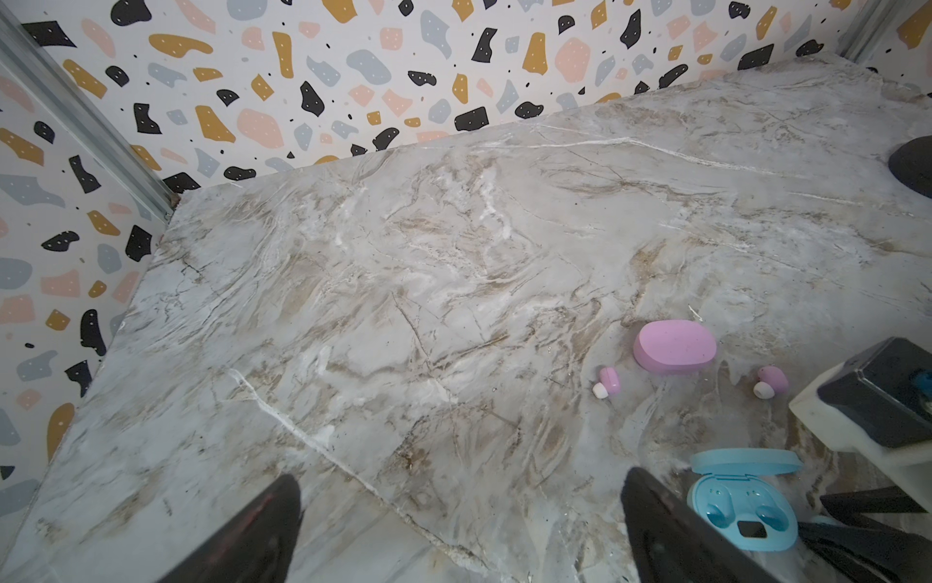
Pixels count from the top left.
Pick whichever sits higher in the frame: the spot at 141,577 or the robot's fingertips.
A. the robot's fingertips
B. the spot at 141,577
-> A
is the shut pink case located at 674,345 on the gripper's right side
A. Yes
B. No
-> A
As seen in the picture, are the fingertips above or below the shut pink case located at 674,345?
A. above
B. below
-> B
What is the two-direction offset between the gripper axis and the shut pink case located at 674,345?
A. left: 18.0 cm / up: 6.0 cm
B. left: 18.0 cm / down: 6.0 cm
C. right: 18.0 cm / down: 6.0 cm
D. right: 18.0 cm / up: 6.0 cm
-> C
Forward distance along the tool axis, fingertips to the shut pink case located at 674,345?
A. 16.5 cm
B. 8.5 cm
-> A
